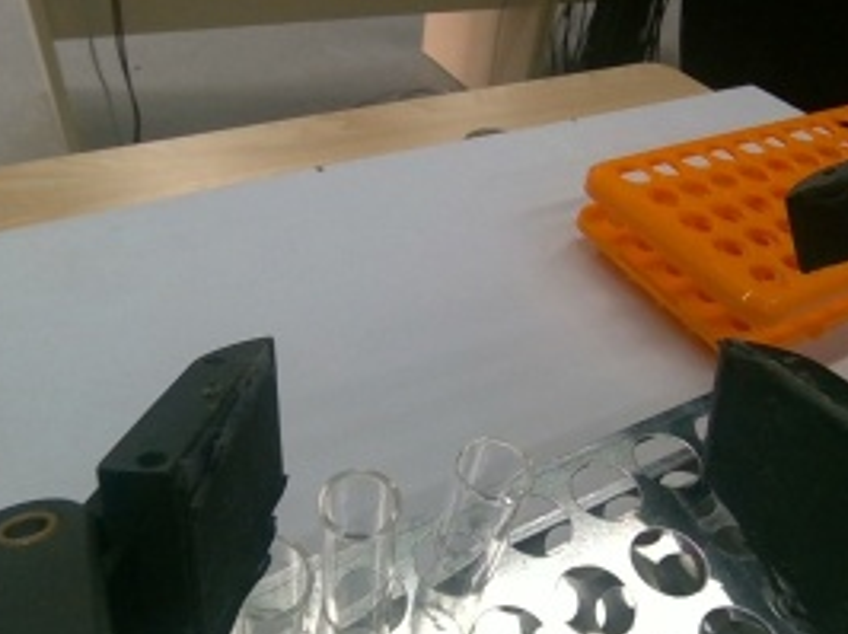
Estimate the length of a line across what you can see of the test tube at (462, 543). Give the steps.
Real size: about 1.7 cm
Edge pixels: (434, 531), (498, 559)
Size in pixels = sqrt((498 - 434)^2 + (559 - 531)^2) = 70 px
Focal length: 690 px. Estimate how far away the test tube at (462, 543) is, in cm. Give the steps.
Depth = focal length * real size / size in pixels = 690 * 1.7 / 70 = 16.8 cm
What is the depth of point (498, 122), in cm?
52.9
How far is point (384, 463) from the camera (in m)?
0.271
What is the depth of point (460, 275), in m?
0.359
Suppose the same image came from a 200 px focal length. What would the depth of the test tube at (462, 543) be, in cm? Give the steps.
Depth = focal length * real size / size in pixels = 200 * 1.7 / 70 = 4.9 cm
